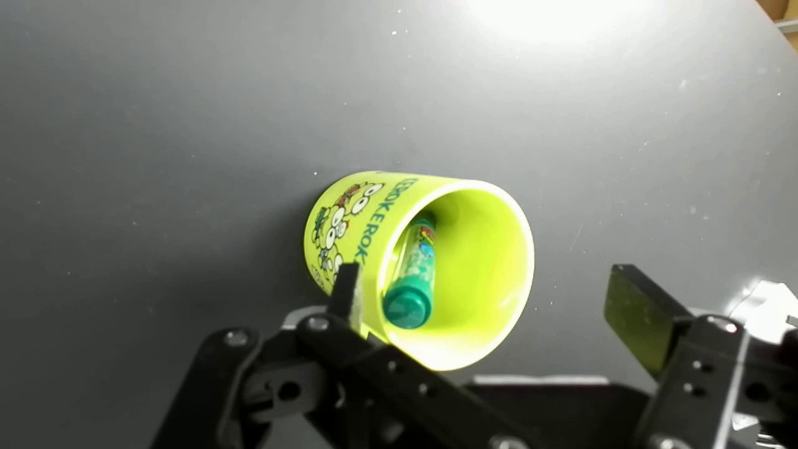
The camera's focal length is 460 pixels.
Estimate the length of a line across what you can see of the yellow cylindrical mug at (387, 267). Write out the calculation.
Real span ≈ 11.9 cm
Edges: (304, 258), (531, 284)
Span in the image = sqrt((531 - 304)^2 + (284 - 258)^2) = 228 px
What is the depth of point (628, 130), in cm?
39.3
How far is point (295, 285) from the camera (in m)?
0.263
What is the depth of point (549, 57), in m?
0.333
